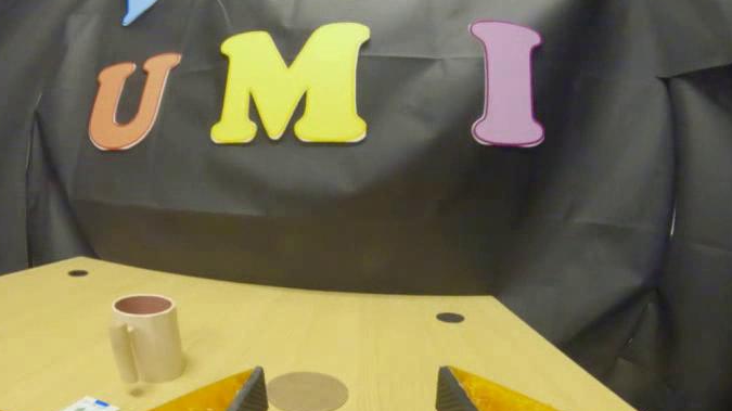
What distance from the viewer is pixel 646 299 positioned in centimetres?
61.8

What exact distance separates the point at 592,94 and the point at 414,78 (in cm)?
40.5

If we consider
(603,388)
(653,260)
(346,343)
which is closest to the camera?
(603,388)

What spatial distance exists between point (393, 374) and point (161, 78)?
962 mm

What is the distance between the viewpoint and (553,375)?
14.05 inches

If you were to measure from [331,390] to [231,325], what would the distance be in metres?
0.249

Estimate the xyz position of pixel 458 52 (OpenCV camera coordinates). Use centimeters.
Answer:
(19.8, -37.4, 66.9)

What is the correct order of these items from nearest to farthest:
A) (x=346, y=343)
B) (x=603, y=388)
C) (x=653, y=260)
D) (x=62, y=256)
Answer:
(x=603, y=388) < (x=346, y=343) < (x=653, y=260) < (x=62, y=256)

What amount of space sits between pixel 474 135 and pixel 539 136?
0.460 ft

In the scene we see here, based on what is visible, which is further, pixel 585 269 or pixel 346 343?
pixel 585 269

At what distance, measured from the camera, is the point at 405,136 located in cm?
69.5

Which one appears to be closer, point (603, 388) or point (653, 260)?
point (603, 388)

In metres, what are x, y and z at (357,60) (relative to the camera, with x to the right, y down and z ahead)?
(-0.018, -0.363, 0.709)

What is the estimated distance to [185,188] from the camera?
759 millimetres

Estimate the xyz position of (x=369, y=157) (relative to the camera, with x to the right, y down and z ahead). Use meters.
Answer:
(0.007, -0.111, 0.710)

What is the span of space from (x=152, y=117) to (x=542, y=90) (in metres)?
0.952

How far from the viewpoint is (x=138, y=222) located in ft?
2.542

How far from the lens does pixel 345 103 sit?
0.713m

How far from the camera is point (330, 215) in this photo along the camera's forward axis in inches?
28.69

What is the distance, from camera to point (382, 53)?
704 millimetres

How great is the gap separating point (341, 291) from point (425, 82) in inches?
21.53

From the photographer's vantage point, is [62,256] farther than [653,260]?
Yes

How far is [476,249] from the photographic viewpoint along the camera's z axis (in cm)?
72.5
